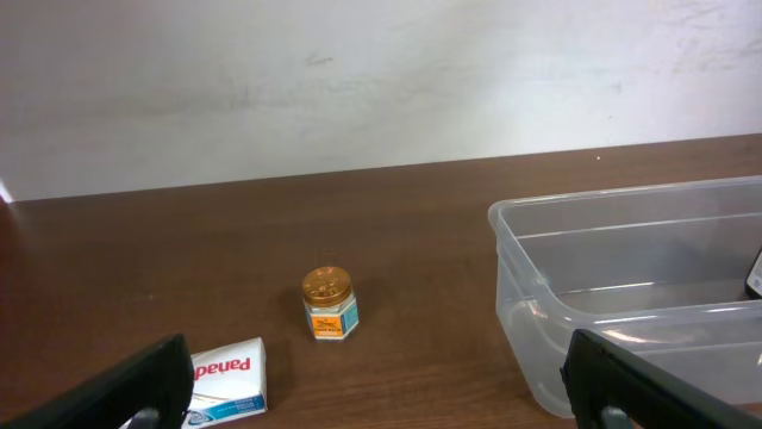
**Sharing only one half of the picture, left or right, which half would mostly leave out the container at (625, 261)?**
left

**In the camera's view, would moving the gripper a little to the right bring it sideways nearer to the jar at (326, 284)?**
no

